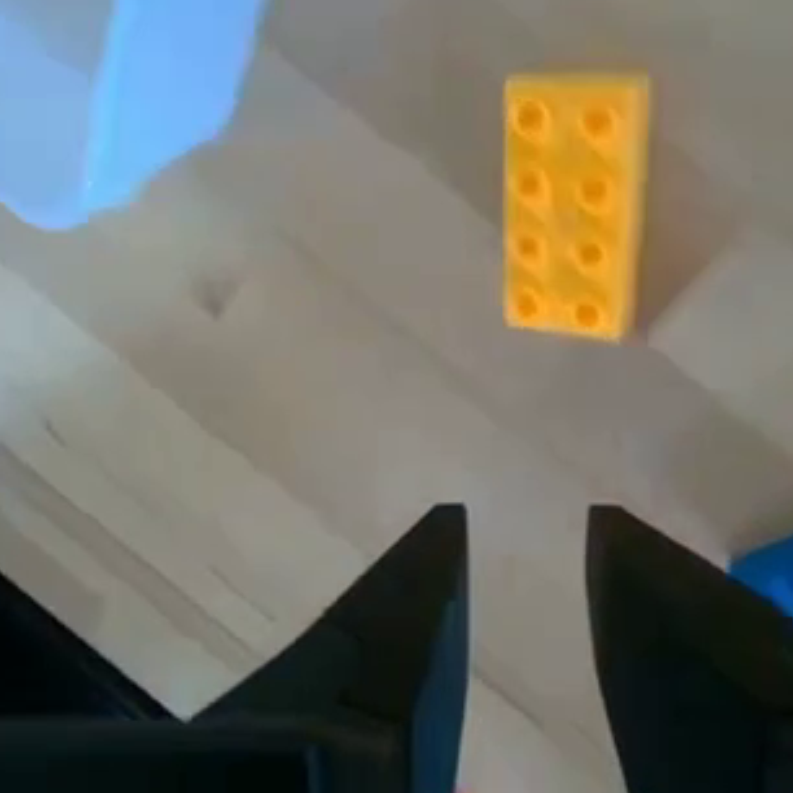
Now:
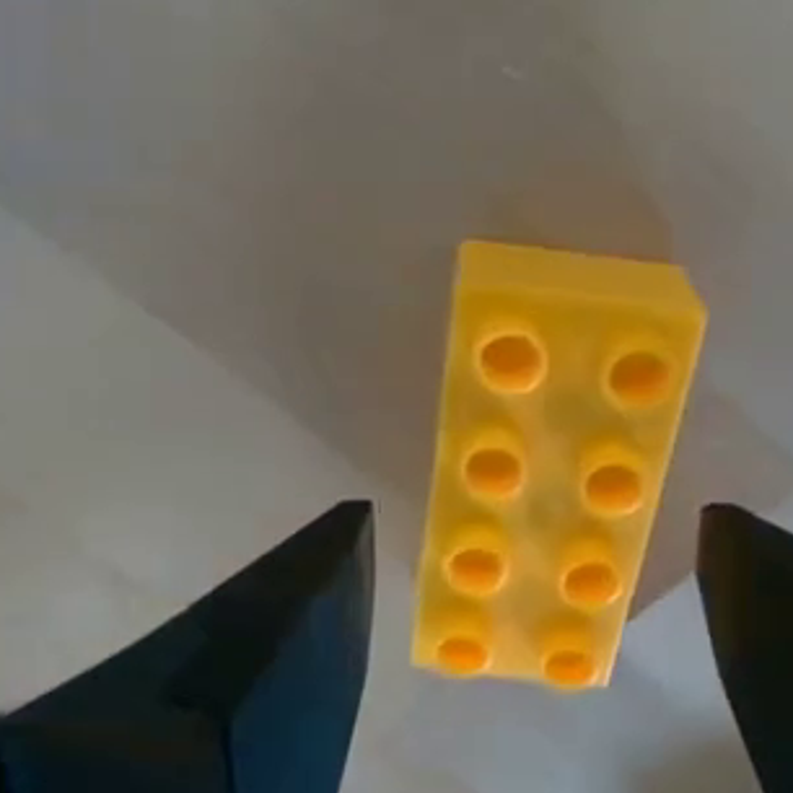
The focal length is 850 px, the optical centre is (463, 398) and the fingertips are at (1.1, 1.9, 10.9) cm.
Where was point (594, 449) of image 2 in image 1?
[582, 171]
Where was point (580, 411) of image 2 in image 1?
[570, 147]
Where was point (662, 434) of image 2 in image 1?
[617, 159]
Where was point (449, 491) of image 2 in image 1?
[509, 200]
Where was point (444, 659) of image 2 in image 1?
[515, 306]
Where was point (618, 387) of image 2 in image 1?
[589, 130]
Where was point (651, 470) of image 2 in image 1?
[615, 183]
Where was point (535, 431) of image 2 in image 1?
[548, 161]
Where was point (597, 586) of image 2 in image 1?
[594, 260]
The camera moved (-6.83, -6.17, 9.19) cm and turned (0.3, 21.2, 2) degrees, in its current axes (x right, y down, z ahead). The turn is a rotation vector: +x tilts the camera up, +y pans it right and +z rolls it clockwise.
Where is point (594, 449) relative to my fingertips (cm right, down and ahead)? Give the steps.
Match in image 1: (582, 171)
Lens distortion: small
Without the rotation = (582, 171) rotated by (-0.3, -21.2, -2) degrees = (255, 173)
Disparity in x = 255 - 594 = -339 px
Pixels from centre = 255 - 463 = -208 px
Depth = (focal length × move right - pixels from centre × move ahead) / disparity = (850 × (-6.83) - (-208) × 9.19) / (-339) = (-5805.5 - (-1911.52)) / (-339) = -3893.98 / (-339) = 11.5 cm
Right of the camera = (x - centre x) × depth / focal length = (594 - 463) × 11.5 / 850 = 1.8 cm
Down from the camera = (y - centre y) × depth / focal length = (449 - 398) × 11.5 / 850 = 0.7 cm
From the fingertips = (right, down, depth) - fingertips = (1.8, 0.7, 11.5) - (1.1, 1.9, 10.9) = (0.7, -1.2, 0.6) cm
Is that point where the fingertips would close? maybe
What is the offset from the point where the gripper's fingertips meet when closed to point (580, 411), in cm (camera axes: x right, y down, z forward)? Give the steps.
Match in image 1: (570, 147)
Lens distortion: small
Without the rotation = (570, 147) rotated by (-0.3, -21.2, -2) degrees = (242, 148)
Disparity in x = 242 - 580 = -338 px
Pixels from centre = 242 - 463 = -221 px
Depth = (focal length × move right - pixels from centre × move ahead) / disparity = (850 × (-6.83) - (-221) × 9.19) / (-338) = (-5805.5 - (-2030.99)) / (-338) = -3774.51 / (-338) = 11.2 cm
Right of the camera = (x - centre x) × depth / focal length = (580 - 463) × 11.2 / 850 = 1.5 cm
Down from the camera = (y - centre y) × depth / focal length = (411 - 398) × 11.2 / 850 = 0.2 cm
From the fingertips = (right, down, depth) - fingertips = (1.5, 0.2, 11.2) - (1.1, 1.9, 10.9) = (0.4, -1.7, 0.3) cm
Is that point where the fingertips would close? maybe
